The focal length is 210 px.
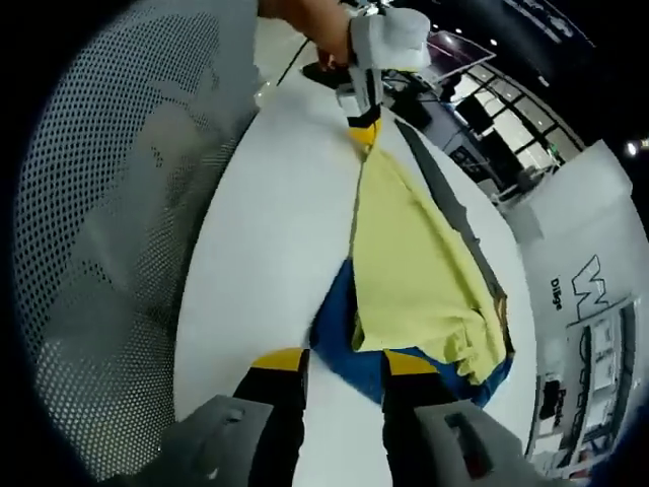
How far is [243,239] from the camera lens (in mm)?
141

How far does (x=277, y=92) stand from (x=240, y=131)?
12.2 centimetres

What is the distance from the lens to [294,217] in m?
0.172

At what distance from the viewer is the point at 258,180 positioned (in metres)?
0.167

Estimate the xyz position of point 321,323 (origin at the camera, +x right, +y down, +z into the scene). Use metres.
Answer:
(-0.011, 0.049, 0.148)

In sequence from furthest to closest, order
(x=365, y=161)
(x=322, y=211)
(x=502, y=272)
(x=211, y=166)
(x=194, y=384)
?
(x=502, y=272) → (x=365, y=161) → (x=322, y=211) → (x=211, y=166) → (x=194, y=384)

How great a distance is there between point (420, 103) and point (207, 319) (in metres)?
2.750

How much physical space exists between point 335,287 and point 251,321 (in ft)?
0.227

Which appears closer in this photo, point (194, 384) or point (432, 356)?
point (194, 384)

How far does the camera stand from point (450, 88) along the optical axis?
7.744 feet

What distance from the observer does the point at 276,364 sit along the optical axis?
3.48 inches

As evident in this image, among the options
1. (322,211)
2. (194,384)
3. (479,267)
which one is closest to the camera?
(194,384)

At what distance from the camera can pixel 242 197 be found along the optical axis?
0.502 feet

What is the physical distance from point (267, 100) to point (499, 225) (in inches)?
33.53

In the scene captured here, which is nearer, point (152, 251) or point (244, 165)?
point (152, 251)

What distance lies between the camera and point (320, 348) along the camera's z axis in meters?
0.140

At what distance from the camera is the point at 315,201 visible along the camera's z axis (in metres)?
0.191

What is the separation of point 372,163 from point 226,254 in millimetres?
211

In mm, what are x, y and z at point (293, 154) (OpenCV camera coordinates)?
(-44, -102, 200)

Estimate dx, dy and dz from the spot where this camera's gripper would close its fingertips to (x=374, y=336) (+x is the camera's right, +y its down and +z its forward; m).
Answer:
(0.018, 0.007, 0.026)

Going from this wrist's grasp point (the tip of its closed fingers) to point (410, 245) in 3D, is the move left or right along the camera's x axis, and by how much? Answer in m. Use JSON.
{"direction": "right", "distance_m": 0.074}

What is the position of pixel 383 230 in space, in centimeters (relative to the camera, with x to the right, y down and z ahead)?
(5.0, -2.5, 22.3)

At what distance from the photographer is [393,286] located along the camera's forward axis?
0.199 meters

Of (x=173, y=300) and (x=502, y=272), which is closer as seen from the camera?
(x=173, y=300)

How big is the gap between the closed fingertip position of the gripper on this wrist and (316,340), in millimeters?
28

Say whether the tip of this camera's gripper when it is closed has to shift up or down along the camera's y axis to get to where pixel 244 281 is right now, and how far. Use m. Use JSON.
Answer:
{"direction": "up", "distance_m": 0.037}

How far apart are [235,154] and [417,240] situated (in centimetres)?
22.1
